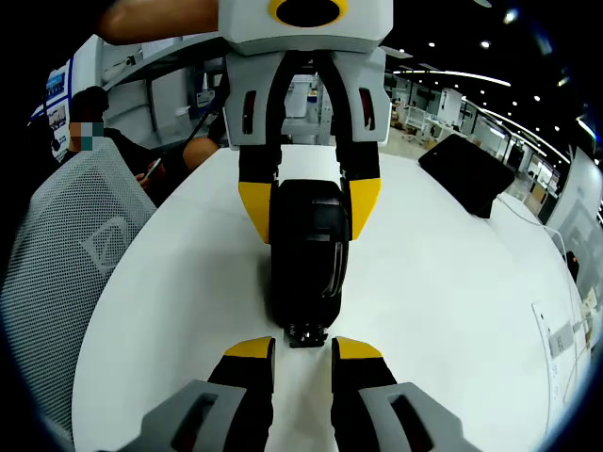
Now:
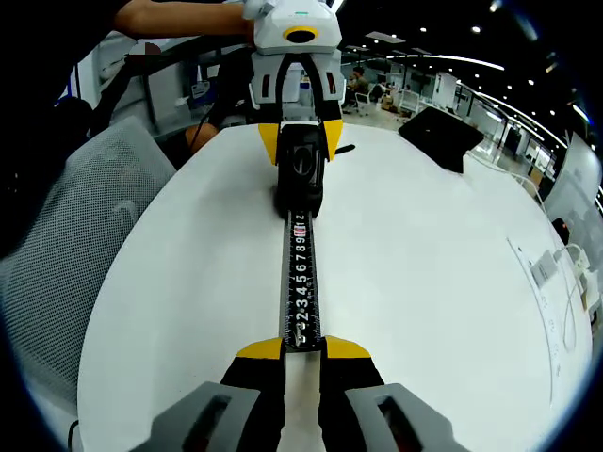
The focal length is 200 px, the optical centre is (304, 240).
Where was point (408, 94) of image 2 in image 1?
[414, 111]
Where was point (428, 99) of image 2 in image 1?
[433, 116]
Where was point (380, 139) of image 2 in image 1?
[401, 174]
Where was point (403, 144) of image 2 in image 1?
[427, 180]
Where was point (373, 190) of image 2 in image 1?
[403, 265]
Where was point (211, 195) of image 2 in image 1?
[190, 264]
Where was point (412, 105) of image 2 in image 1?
[418, 123]
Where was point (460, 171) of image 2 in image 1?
[486, 217]
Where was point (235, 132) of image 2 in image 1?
[230, 156]
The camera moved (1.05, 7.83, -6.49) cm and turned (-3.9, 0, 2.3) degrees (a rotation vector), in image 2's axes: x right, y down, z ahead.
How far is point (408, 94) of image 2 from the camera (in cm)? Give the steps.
In image 1: (414, 111)
Lens distortion: too large to triangulate
Estimated depth: about 331.4 cm
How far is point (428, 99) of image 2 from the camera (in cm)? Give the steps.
In image 1: (433, 116)
Lens distortion: too large to triangulate
Estimated depth: about 342.6 cm
